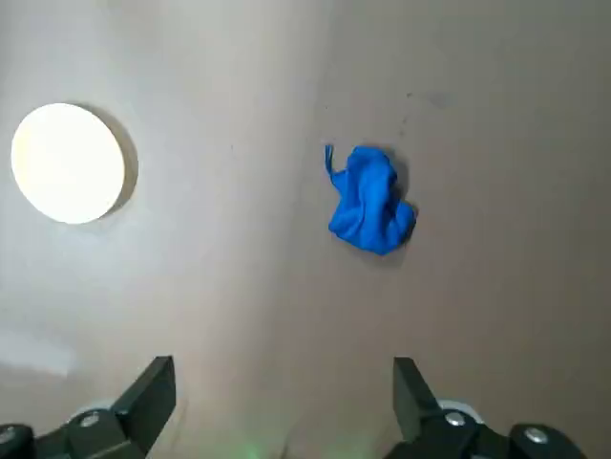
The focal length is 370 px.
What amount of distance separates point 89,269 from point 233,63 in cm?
41.8

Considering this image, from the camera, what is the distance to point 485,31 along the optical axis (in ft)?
1.687

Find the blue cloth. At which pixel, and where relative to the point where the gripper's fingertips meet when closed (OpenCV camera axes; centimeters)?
(370, 200), offset (10.2, -9.9, 38.3)

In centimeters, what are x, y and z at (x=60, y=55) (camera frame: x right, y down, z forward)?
(-37.7, -26.8, 56.2)

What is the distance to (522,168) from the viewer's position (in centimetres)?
54.7

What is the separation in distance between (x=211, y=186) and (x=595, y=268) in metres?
0.612

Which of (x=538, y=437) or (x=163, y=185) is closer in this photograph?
(x=538, y=437)

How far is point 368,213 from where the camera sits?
0.544m

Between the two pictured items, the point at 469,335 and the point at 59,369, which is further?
the point at 59,369

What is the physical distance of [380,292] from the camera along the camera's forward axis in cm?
60.1

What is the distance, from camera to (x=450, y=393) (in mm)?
628

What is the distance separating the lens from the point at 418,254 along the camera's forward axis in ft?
1.915

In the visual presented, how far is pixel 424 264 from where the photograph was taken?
1.923 feet

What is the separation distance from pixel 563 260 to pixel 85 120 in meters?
0.774

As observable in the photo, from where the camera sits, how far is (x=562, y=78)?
519 mm

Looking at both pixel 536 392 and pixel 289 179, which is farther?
pixel 536 392

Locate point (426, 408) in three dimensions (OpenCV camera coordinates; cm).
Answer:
(3.4, 5.0, 10.4)

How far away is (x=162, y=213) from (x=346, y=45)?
1.258 ft
